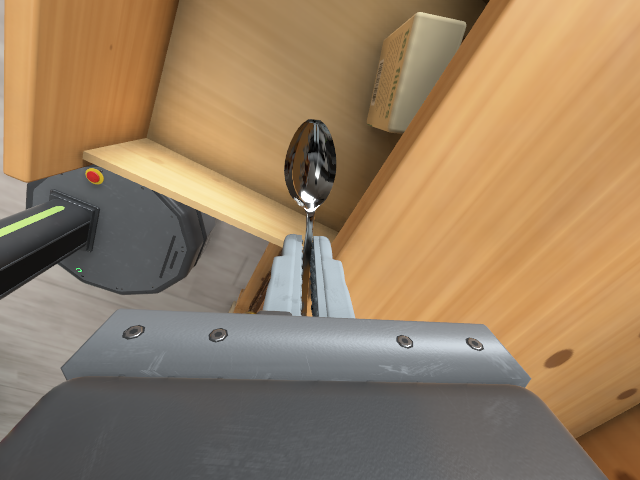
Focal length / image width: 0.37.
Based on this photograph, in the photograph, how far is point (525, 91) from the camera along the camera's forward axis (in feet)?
0.491

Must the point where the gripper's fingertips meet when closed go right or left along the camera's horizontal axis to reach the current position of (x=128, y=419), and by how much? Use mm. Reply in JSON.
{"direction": "left", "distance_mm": 26}

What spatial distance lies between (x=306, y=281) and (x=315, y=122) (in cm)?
9.6

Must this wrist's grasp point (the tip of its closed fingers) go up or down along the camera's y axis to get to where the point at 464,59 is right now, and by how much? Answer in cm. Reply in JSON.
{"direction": "up", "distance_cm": 11.0}

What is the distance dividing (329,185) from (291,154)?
0.027 meters

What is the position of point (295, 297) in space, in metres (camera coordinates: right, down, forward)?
(-0.010, 0.023, 0.104)

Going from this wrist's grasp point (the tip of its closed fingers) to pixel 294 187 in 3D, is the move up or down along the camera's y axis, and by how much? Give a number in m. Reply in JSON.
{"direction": "up", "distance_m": 0.034}

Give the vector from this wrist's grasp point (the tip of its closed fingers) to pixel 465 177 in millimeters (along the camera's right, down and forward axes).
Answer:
(107, -48, 9)

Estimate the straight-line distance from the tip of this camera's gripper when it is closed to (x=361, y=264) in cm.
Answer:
5.8

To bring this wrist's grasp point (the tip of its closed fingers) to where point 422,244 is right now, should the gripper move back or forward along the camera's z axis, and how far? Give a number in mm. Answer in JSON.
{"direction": "forward", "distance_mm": 32}

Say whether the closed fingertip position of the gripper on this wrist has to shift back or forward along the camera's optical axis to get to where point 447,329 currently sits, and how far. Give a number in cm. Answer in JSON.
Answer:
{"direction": "back", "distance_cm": 8.6}

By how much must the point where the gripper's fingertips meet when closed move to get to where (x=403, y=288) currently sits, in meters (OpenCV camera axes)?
(0.079, 0.035, 0.051)

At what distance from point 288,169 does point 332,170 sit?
0.024 m

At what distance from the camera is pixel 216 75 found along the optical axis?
29.7cm

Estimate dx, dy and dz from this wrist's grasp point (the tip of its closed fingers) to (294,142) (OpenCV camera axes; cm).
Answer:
(-0.4, -5.5, -3.5)

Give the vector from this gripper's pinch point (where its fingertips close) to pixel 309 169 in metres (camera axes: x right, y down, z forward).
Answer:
(0.003, -0.045, -0.022)

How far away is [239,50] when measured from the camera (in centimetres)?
28.8

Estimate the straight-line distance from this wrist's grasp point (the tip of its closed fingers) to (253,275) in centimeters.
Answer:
98.0

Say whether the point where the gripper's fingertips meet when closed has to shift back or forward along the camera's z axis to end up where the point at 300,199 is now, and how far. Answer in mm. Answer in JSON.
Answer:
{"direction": "back", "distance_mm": 22}

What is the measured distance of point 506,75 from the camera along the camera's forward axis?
14.5 centimetres
